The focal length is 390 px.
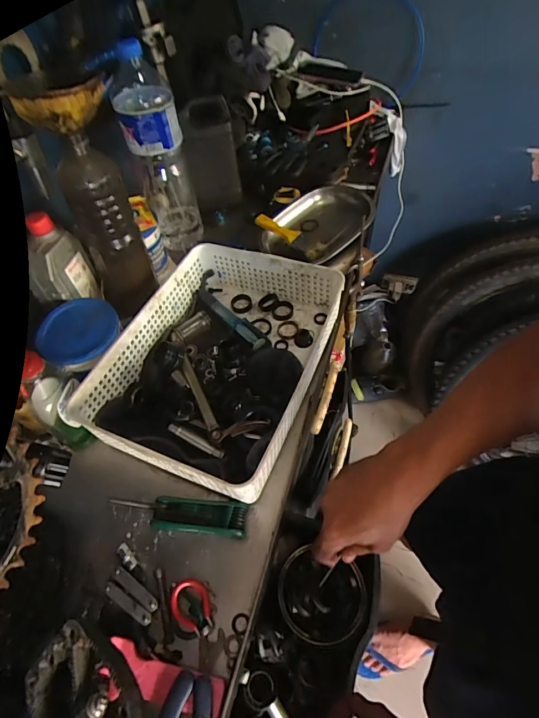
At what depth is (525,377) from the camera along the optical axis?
0.343m

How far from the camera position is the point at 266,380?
0.516 meters

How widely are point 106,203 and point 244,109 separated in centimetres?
47.9

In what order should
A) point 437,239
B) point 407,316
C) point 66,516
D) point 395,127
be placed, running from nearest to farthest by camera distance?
point 66,516, point 395,127, point 437,239, point 407,316

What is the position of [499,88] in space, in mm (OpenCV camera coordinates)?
(485, -570, 818)

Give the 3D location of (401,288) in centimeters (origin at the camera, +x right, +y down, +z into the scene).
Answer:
(46.6, -25.0, 137.1)

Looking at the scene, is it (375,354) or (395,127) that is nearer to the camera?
(395,127)

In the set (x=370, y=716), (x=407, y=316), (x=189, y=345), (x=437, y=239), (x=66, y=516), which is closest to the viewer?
(x=370, y=716)

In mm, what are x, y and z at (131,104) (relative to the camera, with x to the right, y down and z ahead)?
(-203, -374, 570)

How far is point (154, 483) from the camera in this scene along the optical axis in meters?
0.492

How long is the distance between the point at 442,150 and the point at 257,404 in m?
0.885

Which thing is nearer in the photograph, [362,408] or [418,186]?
[418,186]

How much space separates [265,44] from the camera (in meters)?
0.854

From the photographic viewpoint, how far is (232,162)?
0.739m

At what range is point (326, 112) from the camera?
0.841 metres

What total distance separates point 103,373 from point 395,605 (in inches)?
40.41

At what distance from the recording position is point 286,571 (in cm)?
47.9

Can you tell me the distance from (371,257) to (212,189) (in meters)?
0.607

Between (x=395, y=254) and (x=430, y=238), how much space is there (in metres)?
0.110

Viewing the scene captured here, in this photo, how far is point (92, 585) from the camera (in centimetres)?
40.9

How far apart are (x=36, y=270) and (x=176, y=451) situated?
30.1 centimetres

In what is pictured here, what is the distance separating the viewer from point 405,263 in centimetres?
126.3

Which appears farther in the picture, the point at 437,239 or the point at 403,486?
the point at 437,239
